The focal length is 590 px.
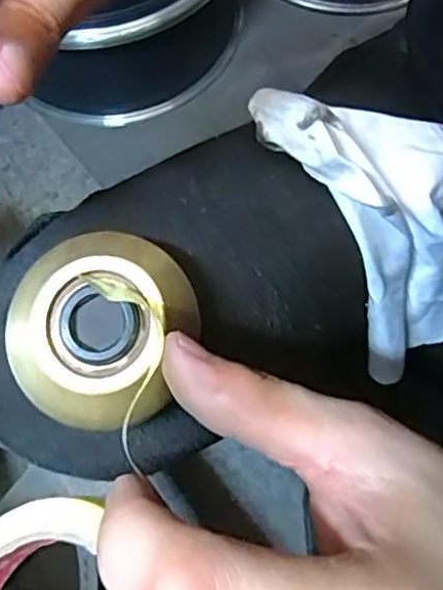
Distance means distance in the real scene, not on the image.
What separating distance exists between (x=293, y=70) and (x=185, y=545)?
101.6 cm

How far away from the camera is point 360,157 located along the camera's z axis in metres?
0.283

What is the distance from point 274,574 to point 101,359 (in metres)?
0.088

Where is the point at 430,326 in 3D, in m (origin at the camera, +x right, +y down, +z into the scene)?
(0.125, 0.014, 0.380)

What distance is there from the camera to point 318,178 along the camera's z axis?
27.2 centimetres

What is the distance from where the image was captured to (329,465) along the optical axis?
16.7 centimetres

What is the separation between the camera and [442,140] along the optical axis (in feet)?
1.085

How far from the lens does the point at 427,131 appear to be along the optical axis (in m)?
0.334

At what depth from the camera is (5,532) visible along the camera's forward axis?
179 mm

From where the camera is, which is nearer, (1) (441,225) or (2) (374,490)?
(2) (374,490)

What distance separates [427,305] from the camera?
1.159ft

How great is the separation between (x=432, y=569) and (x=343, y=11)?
1048 mm

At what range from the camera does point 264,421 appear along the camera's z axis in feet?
0.553

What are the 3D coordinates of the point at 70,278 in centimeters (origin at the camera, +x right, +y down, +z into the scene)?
(-5.0, -0.7, 19.4)

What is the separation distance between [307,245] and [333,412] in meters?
0.109

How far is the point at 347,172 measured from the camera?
269 mm

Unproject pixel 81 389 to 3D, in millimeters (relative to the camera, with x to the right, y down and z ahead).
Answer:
(-44, 27, 191)

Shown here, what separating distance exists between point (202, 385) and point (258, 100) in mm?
159

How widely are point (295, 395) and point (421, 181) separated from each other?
0.186 meters
